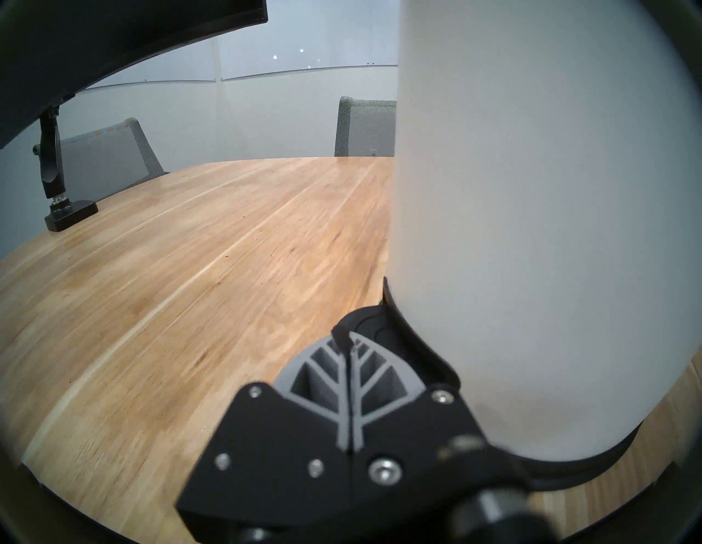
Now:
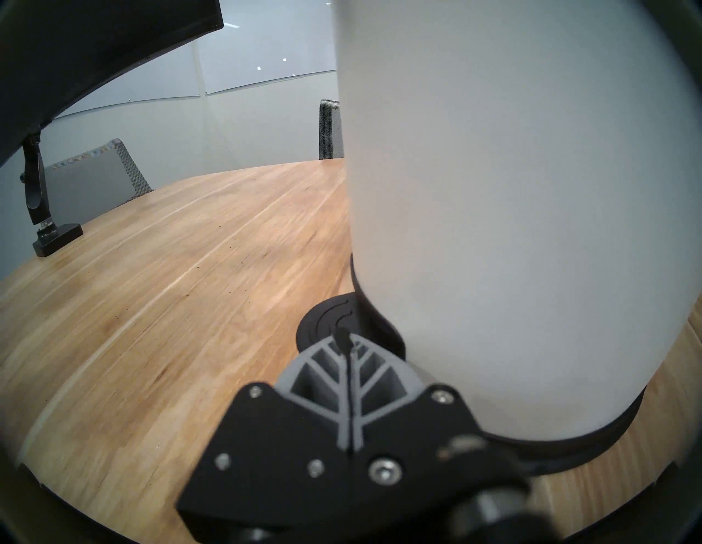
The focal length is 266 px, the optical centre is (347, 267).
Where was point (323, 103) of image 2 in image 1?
[342, 100]
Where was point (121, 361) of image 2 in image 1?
[156, 344]
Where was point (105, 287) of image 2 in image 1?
[130, 269]
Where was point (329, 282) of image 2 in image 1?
[358, 282]
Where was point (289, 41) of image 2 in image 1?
[310, 34]
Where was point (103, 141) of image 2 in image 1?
[119, 119]
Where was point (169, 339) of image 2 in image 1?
[206, 325]
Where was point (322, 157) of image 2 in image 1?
[337, 154]
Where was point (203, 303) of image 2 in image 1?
[237, 292]
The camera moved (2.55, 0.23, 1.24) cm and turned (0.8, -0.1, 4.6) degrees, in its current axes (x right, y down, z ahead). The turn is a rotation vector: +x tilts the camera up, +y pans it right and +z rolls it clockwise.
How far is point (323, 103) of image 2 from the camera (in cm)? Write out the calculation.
Match in image 1: (342, 100)
Lens distortion: small
Without the rotation = (342, 100) rotated by (-0.8, 0.1, -4.6) degrees = (329, 106)
Disparity in x = 329 - 323 = 6 px, too small to triangulate
Depth by eye ~ 88.6 cm
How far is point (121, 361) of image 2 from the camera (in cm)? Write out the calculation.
Match in image 1: (156, 344)
Lens distortion: too large to triangulate
Depth by eye ~ 15.5 cm
